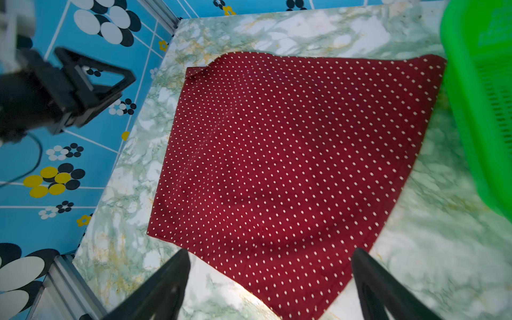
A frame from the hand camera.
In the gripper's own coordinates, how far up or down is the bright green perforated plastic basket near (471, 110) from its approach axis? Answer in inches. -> Up by 2.0 in.
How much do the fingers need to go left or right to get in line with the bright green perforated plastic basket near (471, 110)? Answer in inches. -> Right by 7.4 in.
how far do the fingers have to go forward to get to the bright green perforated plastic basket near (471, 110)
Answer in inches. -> ~4.0 in.
